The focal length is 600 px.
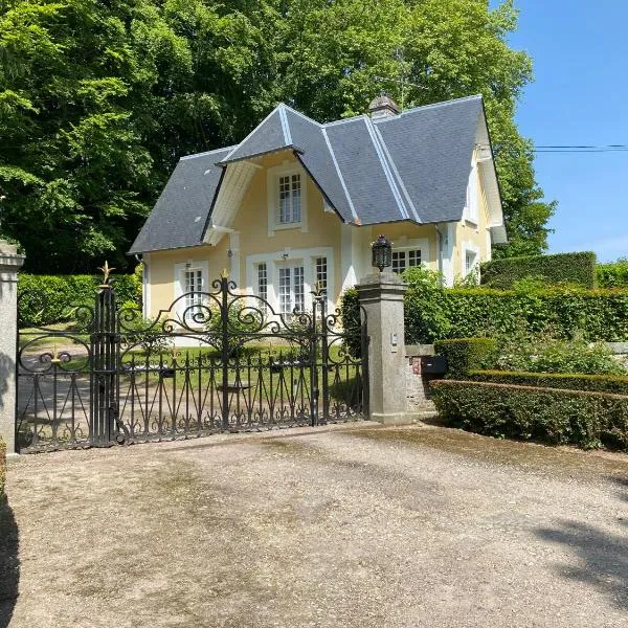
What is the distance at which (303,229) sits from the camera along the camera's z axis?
1905 cm

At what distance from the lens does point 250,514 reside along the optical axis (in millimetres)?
4676

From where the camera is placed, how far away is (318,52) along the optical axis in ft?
93.2

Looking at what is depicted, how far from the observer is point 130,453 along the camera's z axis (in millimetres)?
6789

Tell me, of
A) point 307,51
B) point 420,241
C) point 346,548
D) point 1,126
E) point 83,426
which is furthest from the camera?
point 307,51

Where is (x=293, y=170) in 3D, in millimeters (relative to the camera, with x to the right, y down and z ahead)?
(-655, -4622, 19156)

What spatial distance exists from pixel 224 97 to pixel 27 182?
11.6 meters

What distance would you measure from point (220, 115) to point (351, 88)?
6.68 m

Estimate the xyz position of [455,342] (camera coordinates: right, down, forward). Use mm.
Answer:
(2274, 461, 9562)

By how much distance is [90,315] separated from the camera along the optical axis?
7.04 m

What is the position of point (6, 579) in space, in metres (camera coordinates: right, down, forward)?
(-1.84, 1.59, 3.56)

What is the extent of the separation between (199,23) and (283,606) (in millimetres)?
30758

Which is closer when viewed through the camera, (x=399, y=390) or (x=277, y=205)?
(x=399, y=390)

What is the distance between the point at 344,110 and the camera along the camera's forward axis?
28.4 metres

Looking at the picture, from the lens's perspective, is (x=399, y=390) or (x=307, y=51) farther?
(x=307, y=51)

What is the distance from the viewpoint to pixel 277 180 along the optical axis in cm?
1961

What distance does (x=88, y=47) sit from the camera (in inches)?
998

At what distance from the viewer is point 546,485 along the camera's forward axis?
5668 millimetres

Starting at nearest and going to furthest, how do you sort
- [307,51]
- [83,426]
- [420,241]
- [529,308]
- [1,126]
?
[83,426]
[529,308]
[420,241]
[1,126]
[307,51]

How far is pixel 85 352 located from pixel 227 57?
17362 millimetres

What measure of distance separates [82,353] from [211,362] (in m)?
11.2

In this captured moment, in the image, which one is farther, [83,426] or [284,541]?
[83,426]

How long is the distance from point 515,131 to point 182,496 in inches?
1203
